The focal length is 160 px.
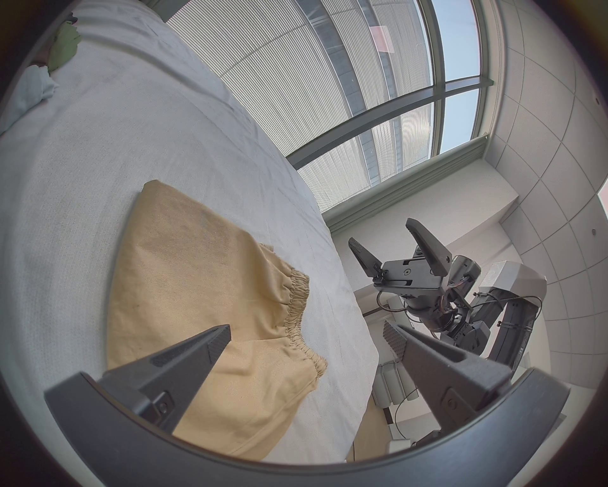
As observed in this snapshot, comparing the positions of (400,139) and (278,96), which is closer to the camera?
(278,96)

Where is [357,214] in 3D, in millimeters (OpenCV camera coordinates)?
(619, -343, 1832)

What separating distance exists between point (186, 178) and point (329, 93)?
4.137 ft

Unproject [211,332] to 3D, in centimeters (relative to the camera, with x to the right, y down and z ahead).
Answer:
(-5.1, 4.9, 7.6)

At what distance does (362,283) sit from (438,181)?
5.527 ft

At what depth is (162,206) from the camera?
4.51 inches

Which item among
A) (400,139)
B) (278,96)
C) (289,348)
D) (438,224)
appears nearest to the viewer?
(289,348)

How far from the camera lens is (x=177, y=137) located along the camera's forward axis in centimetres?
19.8

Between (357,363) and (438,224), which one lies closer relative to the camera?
(357,363)

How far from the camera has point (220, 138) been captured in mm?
330

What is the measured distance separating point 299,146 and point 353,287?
1537 mm

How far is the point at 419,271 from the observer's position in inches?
6.93

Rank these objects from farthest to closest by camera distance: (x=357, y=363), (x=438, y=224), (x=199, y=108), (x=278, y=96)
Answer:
1. (x=438, y=224)
2. (x=278, y=96)
3. (x=357, y=363)
4. (x=199, y=108)

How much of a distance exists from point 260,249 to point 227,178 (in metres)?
0.185

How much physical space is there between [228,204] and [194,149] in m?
0.123

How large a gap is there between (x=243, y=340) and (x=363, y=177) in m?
1.743

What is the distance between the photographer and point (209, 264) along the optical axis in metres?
0.145

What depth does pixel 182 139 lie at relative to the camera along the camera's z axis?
8.23 inches

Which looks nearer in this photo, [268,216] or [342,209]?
[268,216]

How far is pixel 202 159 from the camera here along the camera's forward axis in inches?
9.57

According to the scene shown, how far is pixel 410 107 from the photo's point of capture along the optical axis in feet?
3.169

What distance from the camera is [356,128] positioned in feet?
3.584

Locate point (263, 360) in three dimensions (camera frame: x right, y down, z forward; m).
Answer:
(-0.043, 0.121, 0.146)
